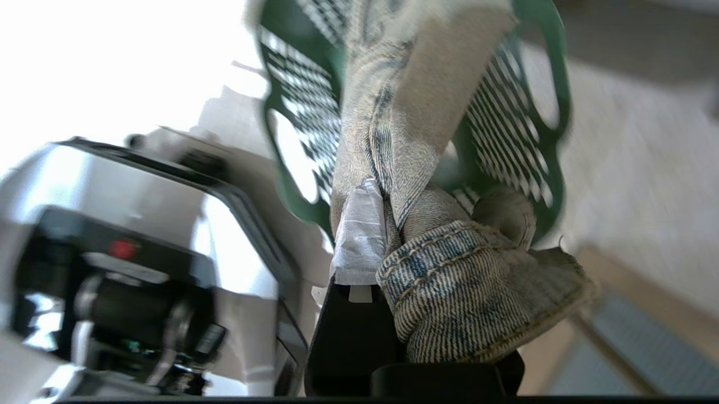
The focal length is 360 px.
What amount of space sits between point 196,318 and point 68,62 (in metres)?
0.57

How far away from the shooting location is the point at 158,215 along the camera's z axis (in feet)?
1.65

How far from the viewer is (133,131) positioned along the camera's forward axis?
72.0cm

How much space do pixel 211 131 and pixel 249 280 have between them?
1.109 feet

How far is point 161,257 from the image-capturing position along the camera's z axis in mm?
520

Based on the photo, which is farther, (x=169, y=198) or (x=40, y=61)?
(x=40, y=61)

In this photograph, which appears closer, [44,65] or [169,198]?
[169,198]

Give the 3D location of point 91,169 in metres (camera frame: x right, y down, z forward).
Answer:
(-0.366, -0.044, 0.486)

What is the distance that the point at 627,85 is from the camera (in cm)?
66.8

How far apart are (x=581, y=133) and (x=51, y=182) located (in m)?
0.88

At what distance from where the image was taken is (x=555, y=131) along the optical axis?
385 mm

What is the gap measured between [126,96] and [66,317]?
0.42 m

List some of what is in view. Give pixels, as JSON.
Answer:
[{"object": "faded grey-green denim garment", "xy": [432, 280]}]

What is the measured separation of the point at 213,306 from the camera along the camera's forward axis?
21.31 inches

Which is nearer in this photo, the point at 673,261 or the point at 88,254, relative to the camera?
the point at 88,254

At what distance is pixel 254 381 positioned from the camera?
564 mm

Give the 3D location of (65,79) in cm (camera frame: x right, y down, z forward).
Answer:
(-58.2, -24.1, 70.4)

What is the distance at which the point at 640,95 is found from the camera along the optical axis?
0.67 m
